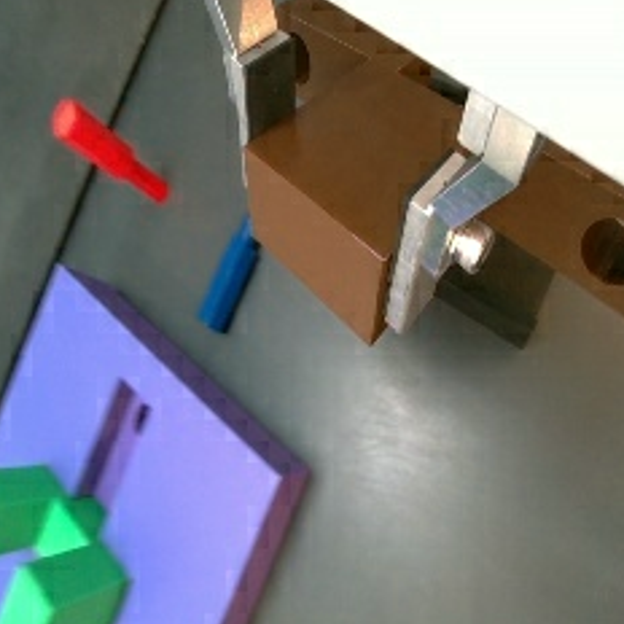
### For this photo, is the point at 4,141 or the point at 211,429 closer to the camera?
The point at 211,429, by the look of it.

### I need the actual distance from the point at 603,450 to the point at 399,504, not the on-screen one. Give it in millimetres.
Around 116mm, point to point.

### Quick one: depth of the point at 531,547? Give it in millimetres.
It's about 238mm away.

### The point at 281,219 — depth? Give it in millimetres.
The depth is 155mm.

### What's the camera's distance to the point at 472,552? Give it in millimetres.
Maybe 248mm.

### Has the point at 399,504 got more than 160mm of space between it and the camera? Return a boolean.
True

